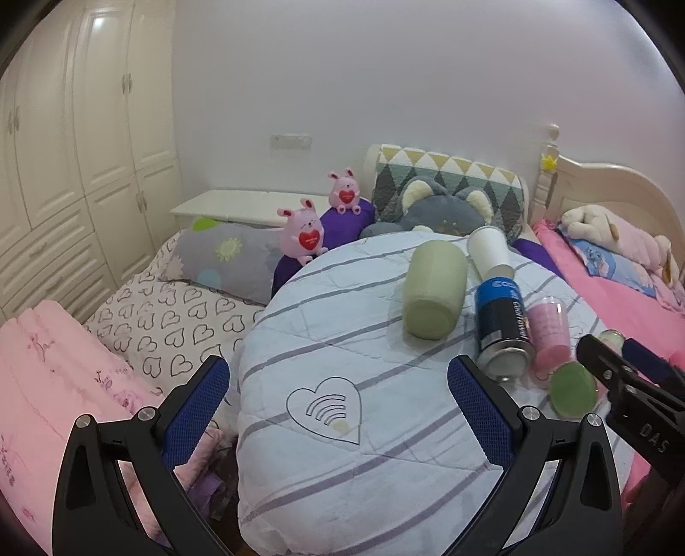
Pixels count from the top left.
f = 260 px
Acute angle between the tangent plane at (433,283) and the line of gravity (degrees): 78
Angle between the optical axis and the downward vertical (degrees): 54
